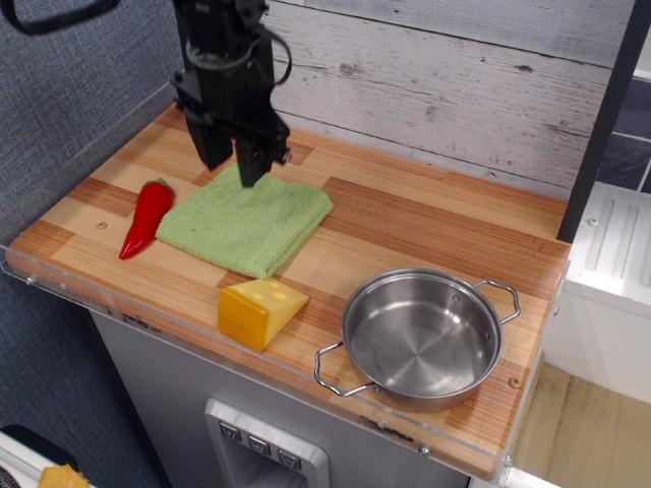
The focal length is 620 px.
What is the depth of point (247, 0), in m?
0.358
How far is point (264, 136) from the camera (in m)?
0.422
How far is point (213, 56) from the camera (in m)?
0.378
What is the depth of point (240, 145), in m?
0.420
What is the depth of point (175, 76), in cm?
43.8
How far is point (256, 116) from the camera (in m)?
0.412
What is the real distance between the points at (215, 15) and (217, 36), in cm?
1.4
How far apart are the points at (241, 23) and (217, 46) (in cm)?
2.1
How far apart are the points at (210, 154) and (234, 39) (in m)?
0.111
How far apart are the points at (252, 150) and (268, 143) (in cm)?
1.2
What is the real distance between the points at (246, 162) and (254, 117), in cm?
3.4
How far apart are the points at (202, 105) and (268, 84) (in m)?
0.047
